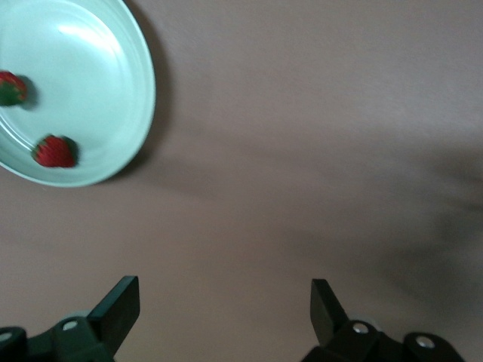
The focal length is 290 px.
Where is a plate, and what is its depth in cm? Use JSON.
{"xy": [79, 52], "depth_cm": 26.8}
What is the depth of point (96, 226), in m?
0.326
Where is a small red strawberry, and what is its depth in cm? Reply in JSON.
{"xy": [54, 151], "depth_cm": 27.3}
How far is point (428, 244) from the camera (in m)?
0.314
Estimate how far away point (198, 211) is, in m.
0.315
